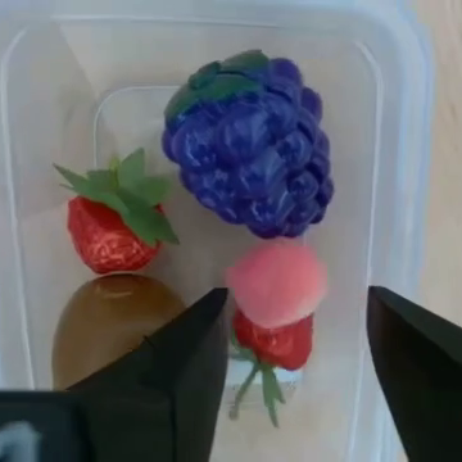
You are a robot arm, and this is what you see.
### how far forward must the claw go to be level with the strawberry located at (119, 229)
roughly 2.6 cm

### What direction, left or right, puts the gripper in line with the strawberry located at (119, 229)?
left

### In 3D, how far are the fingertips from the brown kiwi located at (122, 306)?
roughly 5.6 cm

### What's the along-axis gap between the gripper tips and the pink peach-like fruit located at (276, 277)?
roughly 1.5 cm

